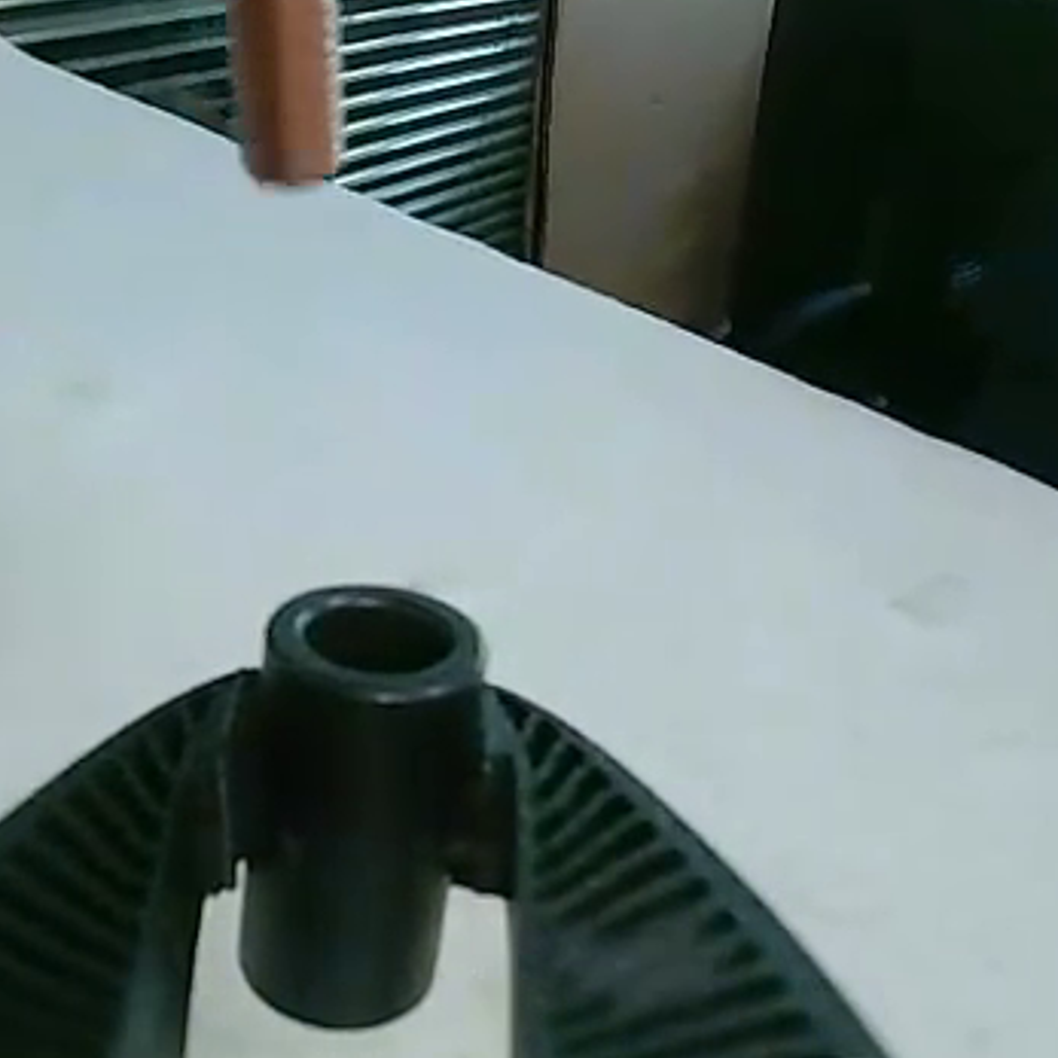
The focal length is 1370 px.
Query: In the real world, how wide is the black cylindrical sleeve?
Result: 1.9cm
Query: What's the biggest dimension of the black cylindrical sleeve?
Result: 4.2cm
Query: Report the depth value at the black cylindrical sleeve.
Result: 12.0cm
